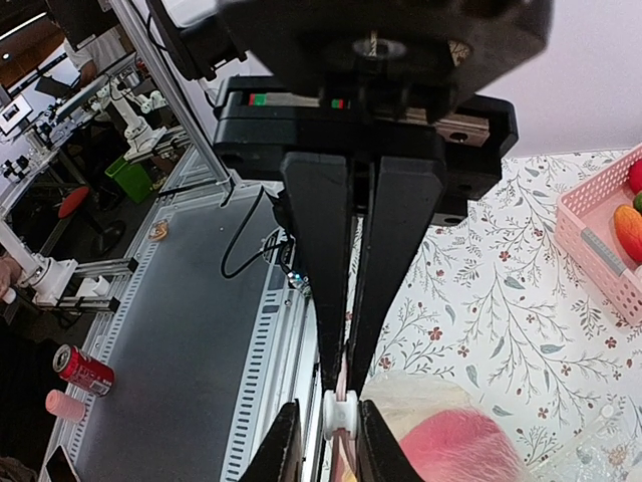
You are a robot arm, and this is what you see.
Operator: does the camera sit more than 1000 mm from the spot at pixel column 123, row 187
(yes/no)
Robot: yes
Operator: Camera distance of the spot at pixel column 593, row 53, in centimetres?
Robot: 43.2 cm
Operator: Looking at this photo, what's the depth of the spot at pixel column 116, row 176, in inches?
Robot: 98.4 in
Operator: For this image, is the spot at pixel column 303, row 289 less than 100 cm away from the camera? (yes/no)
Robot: yes
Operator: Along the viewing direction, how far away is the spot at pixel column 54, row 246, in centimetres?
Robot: 279.4 cm
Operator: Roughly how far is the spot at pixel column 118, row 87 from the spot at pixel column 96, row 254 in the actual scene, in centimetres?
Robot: 208.7 cm
